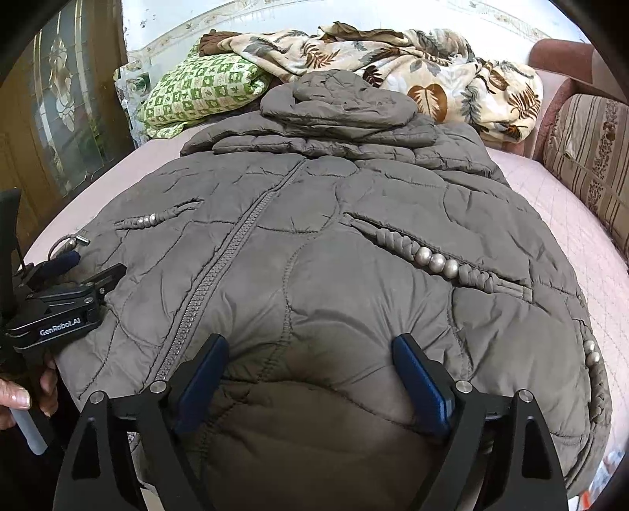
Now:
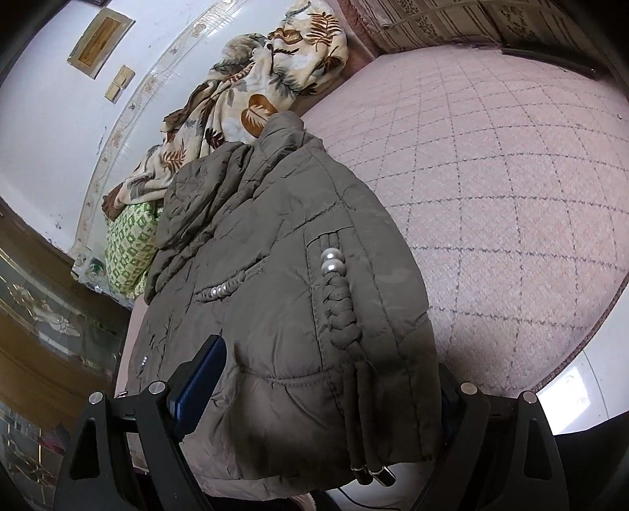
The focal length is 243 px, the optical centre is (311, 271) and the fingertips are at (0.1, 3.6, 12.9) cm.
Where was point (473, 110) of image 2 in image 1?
[614, 302]
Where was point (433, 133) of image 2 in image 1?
[596, 294]
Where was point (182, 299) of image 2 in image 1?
[305, 198]
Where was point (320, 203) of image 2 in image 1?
[571, 284]
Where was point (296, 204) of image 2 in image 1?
[547, 260]
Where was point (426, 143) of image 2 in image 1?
[592, 297]
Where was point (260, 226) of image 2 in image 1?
[495, 233]
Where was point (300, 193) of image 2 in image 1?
[552, 253]
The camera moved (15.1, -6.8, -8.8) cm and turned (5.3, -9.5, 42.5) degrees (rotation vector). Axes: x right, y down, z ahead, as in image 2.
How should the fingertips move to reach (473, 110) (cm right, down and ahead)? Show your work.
Match in image 1: (614, 302)
Lens distortion: too large to triangulate
Depth ≈ 13.8 cm
Right of the camera ≈ 13.9 cm
Down from the camera ≈ -13.8 cm
Offset = (right, down, depth) - fingertips = (13.9, -13.8, 13.8) - (0.1, 3.6, 12.9) = (13.8, -17.4, 0.9) cm
Is that point where the fingertips would close? no
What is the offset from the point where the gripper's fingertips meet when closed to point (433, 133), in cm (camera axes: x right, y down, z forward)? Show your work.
Match in image 1: (596, 294)
Lens distortion: too large to triangulate
Depth ≈ 16.0 cm
Right of the camera ≈ 10.2 cm
Down from the camera ≈ -11.6 cm
Offset = (right, down, depth) - fingertips = (10.2, -11.6, 16.0) - (0.1, 3.6, 12.9) = (10.1, -15.2, 3.1) cm
Is that point where the fingertips would close? no
